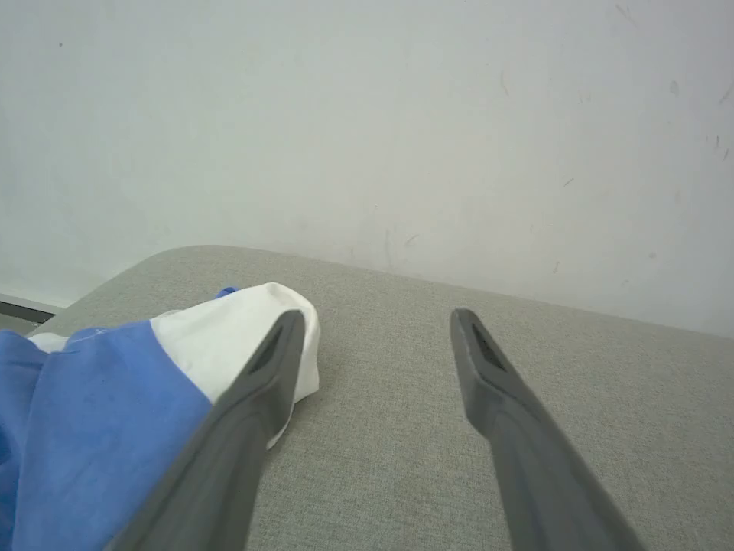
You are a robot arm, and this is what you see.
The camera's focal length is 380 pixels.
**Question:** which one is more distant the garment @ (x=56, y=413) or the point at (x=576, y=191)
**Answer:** The point at (x=576, y=191)

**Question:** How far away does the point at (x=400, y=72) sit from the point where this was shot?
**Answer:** Roughly 48.4 cm

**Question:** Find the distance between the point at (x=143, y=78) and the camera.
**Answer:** Roughly 56.5 cm

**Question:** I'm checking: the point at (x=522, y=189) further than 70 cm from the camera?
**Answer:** No

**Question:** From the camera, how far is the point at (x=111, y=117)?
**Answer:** Roughly 60.8 cm

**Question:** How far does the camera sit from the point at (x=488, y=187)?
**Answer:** Roughly 53.2 cm

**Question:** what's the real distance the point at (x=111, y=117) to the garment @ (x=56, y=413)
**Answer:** Roughly 59.1 cm

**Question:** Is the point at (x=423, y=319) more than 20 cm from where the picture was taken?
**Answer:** Yes

